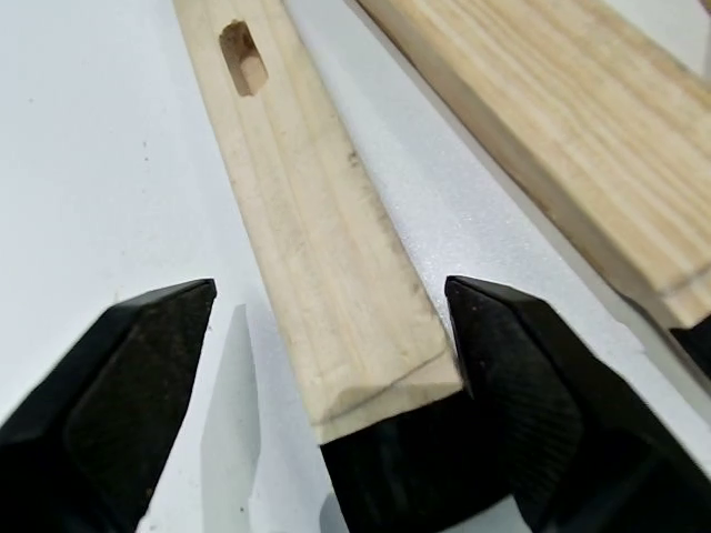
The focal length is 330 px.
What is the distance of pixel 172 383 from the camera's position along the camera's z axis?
77 mm

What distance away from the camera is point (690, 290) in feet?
0.257

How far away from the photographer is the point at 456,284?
0.084m

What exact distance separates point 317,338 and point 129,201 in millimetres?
108

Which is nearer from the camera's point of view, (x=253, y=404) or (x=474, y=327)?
(x=474, y=327)

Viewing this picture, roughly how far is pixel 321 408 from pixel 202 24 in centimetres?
15.5

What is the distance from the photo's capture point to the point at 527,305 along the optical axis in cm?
6.8

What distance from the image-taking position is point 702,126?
8.4 centimetres

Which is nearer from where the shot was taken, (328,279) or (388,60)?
(328,279)

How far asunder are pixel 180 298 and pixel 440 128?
0.103 m

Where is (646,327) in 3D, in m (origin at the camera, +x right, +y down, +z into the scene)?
(0.081, 0.013, 0.093)

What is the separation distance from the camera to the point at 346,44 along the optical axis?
0.461ft

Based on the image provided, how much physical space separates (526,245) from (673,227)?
0.034 metres

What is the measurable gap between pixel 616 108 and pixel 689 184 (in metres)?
0.028

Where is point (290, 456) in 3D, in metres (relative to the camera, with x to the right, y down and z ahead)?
(-0.019, 0.054, 0.102)

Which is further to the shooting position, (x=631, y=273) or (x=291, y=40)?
(x=291, y=40)

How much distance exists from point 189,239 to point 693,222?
15.3 centimetres

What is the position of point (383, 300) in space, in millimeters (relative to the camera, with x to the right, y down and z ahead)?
(8, 5, 88)

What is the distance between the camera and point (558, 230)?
0.342 feet

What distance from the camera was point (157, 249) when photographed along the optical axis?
0.132 metres

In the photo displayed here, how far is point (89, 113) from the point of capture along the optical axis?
159 millimetres
